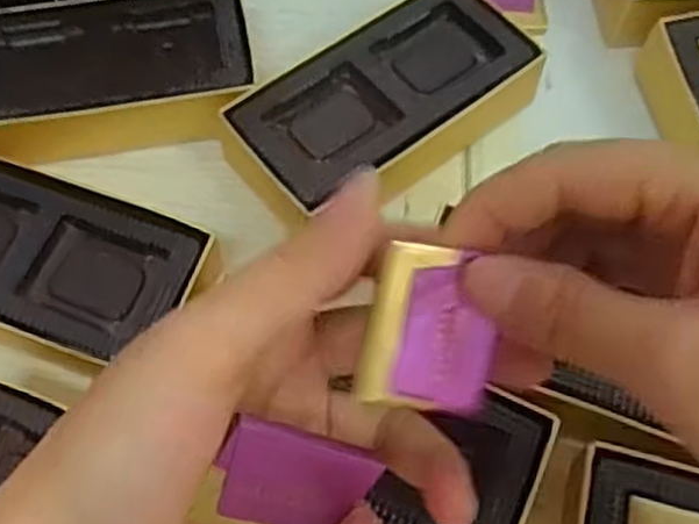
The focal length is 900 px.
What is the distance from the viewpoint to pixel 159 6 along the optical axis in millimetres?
347

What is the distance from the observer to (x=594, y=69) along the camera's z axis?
381 millimetres

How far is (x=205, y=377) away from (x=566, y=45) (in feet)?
0.848

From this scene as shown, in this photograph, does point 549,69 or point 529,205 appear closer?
point 529,205

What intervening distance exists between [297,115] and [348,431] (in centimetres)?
13.6

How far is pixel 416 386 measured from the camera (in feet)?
0.708

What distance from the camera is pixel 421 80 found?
0.343 m

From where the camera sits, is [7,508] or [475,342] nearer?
[7,508]

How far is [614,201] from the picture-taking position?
197 mm

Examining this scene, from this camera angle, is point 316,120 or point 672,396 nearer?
point 672,396

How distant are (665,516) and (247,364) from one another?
0.141 m

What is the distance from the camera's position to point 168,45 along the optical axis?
0.339 meters

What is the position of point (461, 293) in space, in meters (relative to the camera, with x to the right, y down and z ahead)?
(0.026, 0.007, 0.215)

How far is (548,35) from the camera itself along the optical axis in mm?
385

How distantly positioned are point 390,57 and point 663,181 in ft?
0.569

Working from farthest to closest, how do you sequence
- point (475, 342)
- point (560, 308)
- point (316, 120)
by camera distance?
point (316, 120) → point (475, 342) → point (560, 308)

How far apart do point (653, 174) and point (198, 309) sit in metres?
0.099

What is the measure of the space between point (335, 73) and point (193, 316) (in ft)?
0.568

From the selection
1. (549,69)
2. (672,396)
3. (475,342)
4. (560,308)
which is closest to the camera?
(672,396)

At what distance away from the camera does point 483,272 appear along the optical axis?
0.211 metres

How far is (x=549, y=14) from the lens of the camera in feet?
1.275

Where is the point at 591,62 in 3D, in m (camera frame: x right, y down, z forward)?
(0.101, -0.084, 0.383)

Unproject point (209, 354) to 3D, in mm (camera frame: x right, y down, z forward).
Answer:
(-29, 19, 188)
